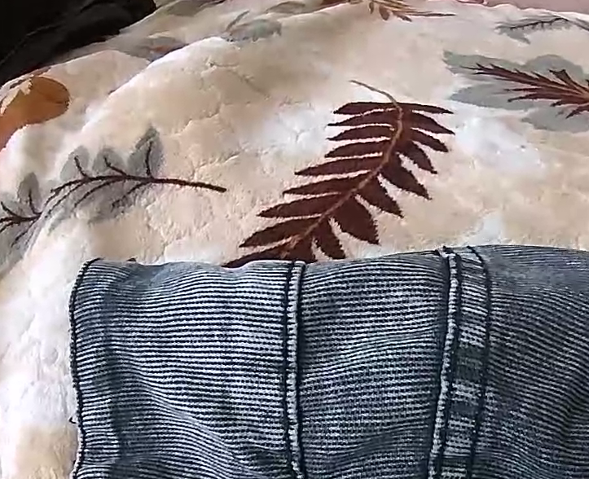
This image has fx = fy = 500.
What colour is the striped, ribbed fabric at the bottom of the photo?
greyish blue
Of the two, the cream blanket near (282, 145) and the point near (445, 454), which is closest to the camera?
the point near (445, 454)
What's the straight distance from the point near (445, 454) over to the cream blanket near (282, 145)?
178 millimeters
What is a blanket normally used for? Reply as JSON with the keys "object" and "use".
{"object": "blanket", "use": "keeping a person warm"}
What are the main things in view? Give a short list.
a leaf-patterned blanket, a ribbed piece of fabric with seams
